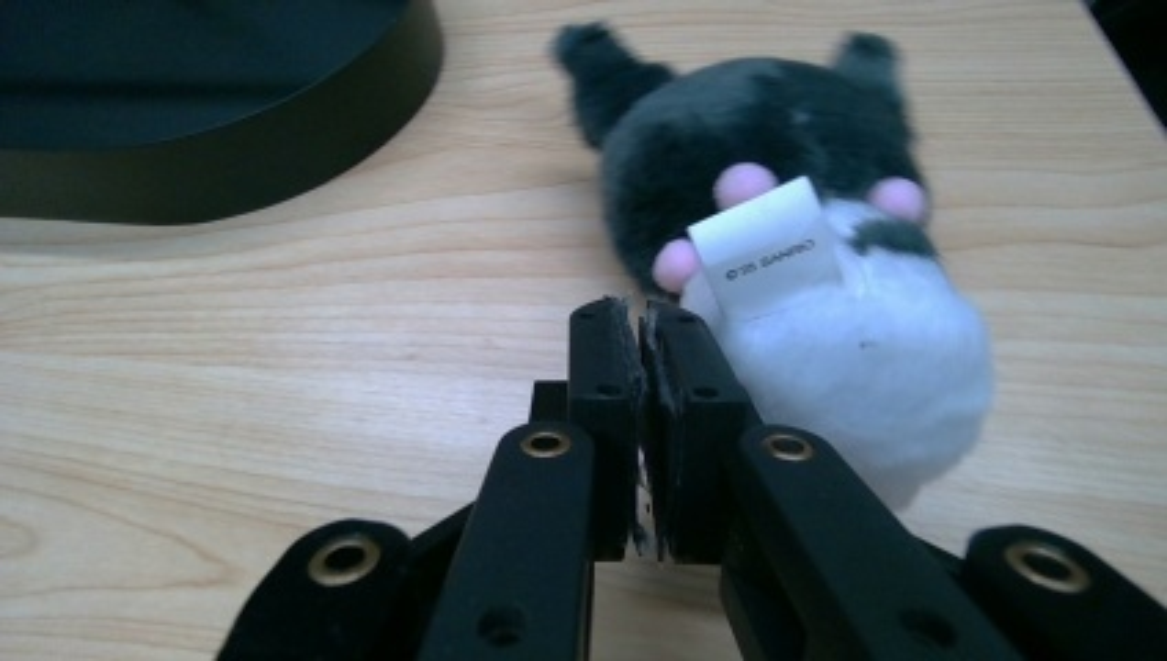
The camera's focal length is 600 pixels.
Reading the picture as a north-up map, is the paper tag at [763, 243] further south than the plush toy? no
Relative to the plush toy, is steering to the left a move away from or toward it? away from
